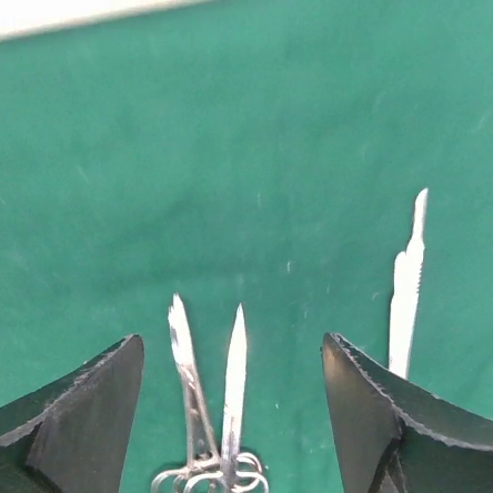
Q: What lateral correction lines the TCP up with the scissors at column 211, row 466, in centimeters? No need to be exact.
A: 2 cm left
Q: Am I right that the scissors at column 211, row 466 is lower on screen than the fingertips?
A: Yes
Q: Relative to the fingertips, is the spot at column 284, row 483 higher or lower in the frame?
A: Lower
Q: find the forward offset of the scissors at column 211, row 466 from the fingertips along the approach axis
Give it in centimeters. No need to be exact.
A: Around 1 cm
